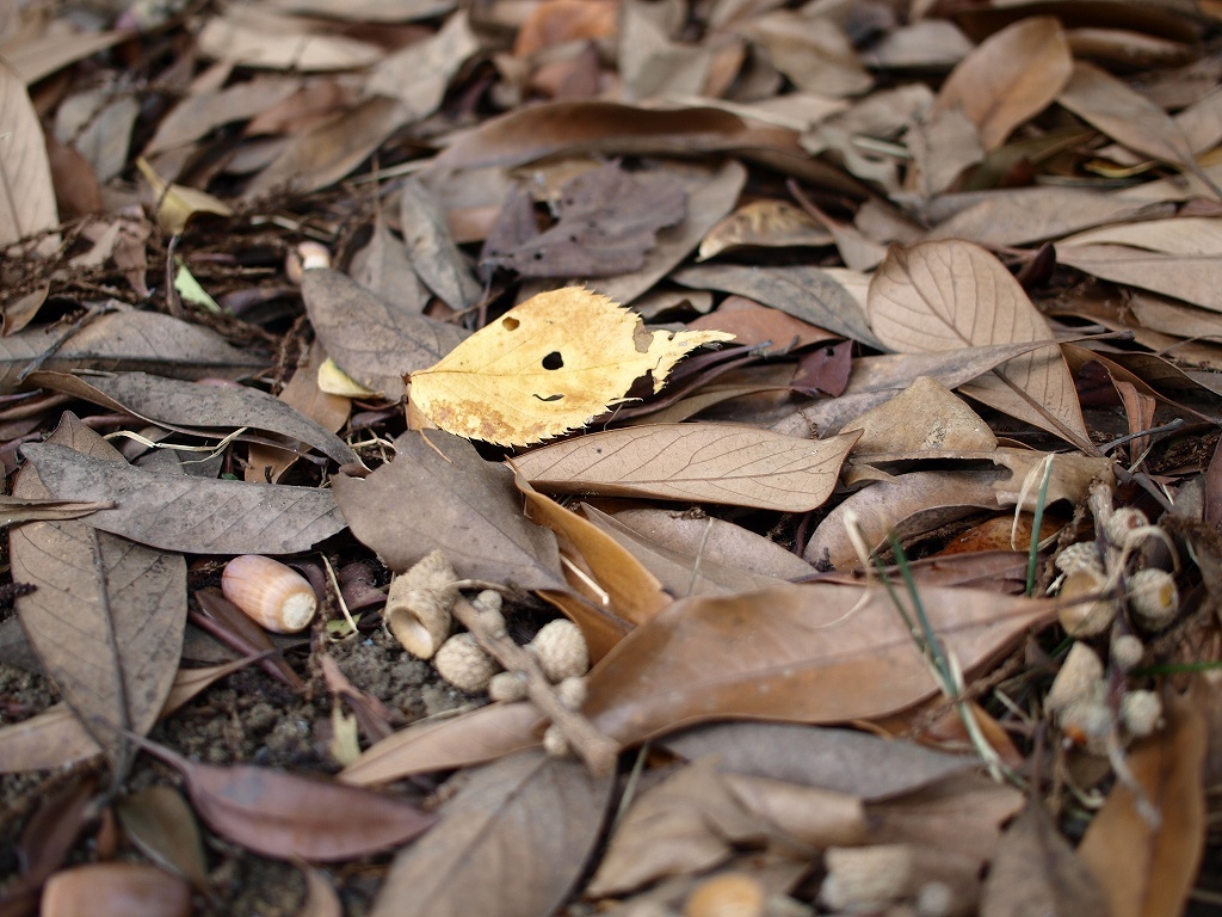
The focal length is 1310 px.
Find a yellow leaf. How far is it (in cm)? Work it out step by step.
Position in the image: (545, 367)
Edge pixels: (413, 404), (730, 336)
Apparent size = √((730 - 413)² + (404 - 336)²) = 324 px
True size ≈ 7.0 cm
Distance = focal length · true size / apparent size = 1310 · 7.0 / 324 = 28.3 cm
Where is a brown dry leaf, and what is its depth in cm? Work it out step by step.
Position in the image: (792, 657)
Edge pixels: (591, 685), (1053, 616)
Apparent size = √((1053 - 591)² + (685 - 616)²) = 467 px
True size ≈ 8.3 cm
Distance = focal length · true size / apparent size = 1310 · 8.3 / 467 = 23.3 cm
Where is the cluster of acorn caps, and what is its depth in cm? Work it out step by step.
Position in the image: (1099, 617)
Edge pixels: (1097, 752), (1109, 493)
Apparent size = √((1109 - 1097)² + (752 - 493)²) = 259 px
True size ≈ 4.7 cm
Distance = focal length · true size / apparent size = 1310 · 4.7 / 259 = 23.8 cm
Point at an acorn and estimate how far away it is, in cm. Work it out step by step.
Position in the image: (269, 594)
Edge pixels: (224, 566), (313, 619)
Apparent size = √((313 - 224)² + (619 - 566)²) = 104 px
True size ≈ 2.0 cm
Distance = focal length · true size / apparent size = 1310 · 2.0 / 104 = 25.2 cm
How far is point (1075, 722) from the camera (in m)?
0.226
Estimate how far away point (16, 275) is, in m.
0.325
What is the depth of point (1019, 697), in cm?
24.0
